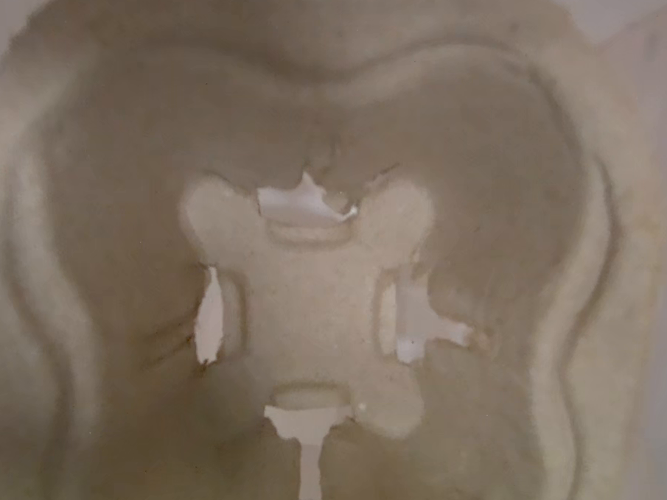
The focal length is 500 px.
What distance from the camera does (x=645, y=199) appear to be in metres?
0.079

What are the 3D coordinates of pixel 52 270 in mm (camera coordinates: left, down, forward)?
(48, 4, 83)

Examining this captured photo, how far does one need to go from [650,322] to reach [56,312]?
3.92 inches

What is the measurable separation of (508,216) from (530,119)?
0.050ft

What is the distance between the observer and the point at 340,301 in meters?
0.110

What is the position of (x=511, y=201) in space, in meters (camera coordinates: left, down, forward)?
(-0.030, -0.007, 0.089)

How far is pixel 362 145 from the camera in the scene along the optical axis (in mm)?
95

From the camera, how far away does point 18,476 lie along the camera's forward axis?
0.079 metres

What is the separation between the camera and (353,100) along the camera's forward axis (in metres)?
0.090

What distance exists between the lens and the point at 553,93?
0.080 m

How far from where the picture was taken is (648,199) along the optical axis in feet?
0.259

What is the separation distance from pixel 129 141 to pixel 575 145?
2.86 inches

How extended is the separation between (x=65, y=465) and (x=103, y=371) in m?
0.017

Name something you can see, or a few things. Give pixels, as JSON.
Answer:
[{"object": "brown pulp cup carrier", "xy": [308, 101]}]

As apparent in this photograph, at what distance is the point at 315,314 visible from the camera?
11.0 centimetres
